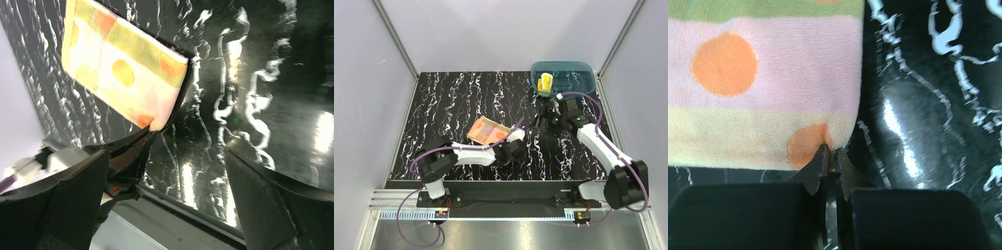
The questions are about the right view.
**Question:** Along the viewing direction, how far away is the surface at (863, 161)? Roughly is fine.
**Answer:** Its depth is about 154 mm.

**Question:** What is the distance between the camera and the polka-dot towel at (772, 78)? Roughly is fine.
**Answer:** Roughly 137 mm.

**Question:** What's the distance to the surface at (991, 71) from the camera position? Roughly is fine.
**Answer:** Looks like 135 mm.

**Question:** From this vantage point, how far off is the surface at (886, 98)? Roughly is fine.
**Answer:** Its depth is about 146 mm.

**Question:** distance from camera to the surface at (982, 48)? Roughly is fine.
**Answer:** Roughly 134 mm.

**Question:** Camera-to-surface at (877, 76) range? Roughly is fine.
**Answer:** Close to 145 mm.

